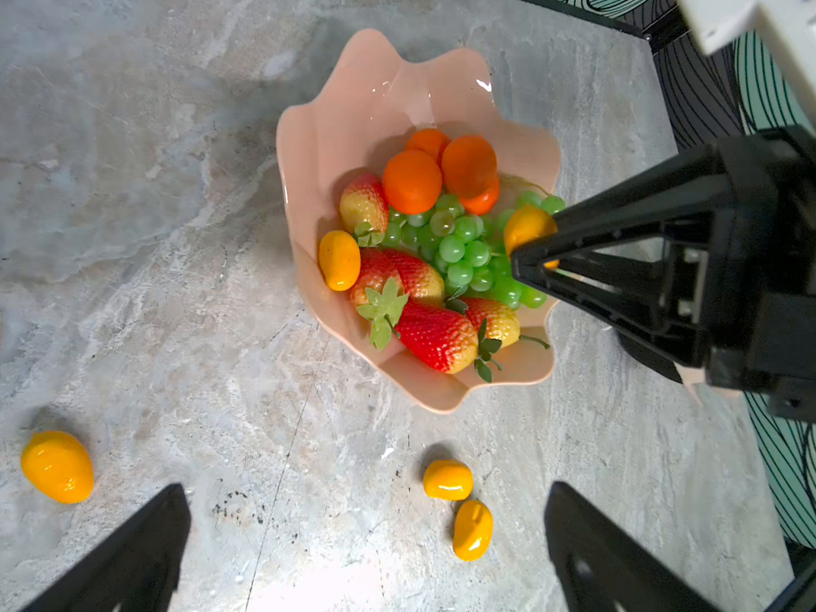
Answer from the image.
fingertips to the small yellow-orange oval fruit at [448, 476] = 20.4 centimetres
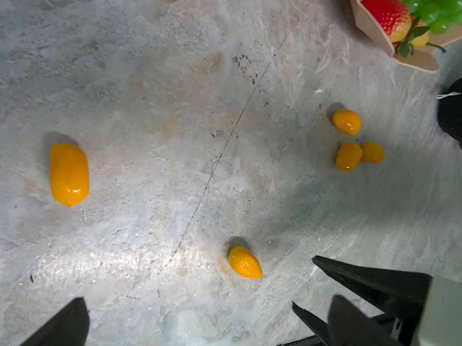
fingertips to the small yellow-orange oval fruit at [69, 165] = 12.7 centimetres
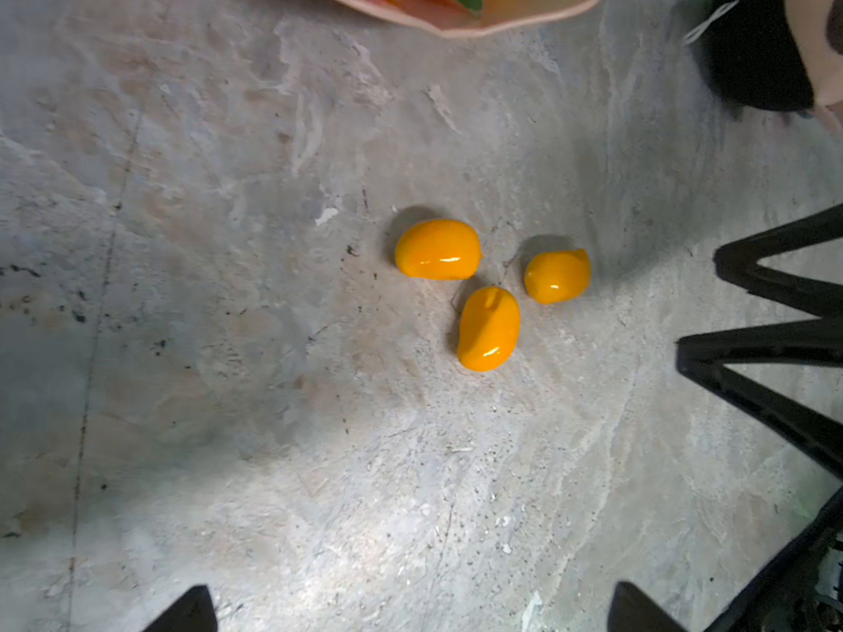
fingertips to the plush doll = 34.3 centimetres
